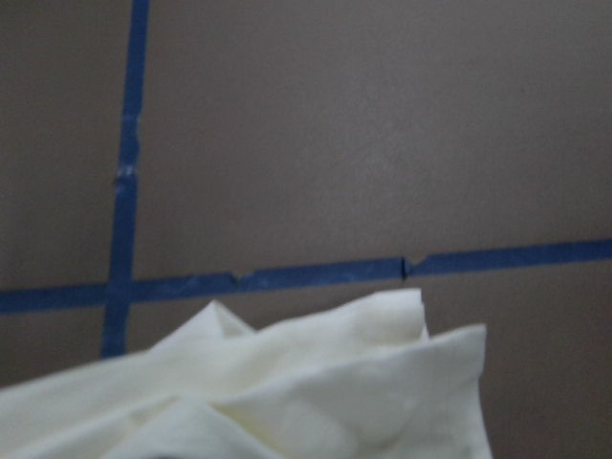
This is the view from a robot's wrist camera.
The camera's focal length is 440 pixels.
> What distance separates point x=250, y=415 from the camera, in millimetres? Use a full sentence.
Measured from the camera, point x=250, y=415 is 171 millimetres away.
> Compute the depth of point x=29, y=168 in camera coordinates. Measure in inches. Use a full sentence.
Relative to the camera, point x=29, y=168 sits at a depth of 8.4 inches.
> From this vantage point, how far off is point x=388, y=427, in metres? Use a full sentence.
From the lens, point x=388, y=427 is about 0.171 metres away.
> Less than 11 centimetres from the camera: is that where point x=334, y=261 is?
Nope.
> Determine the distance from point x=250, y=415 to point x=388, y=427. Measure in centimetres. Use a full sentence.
The Euclidean distance from point x=250, y=415 to point x=388, y=427 measures 5.4 centimetres.
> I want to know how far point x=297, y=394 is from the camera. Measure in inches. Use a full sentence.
Measured from the camera, point x=297, y=394 is 6.9 inches away.
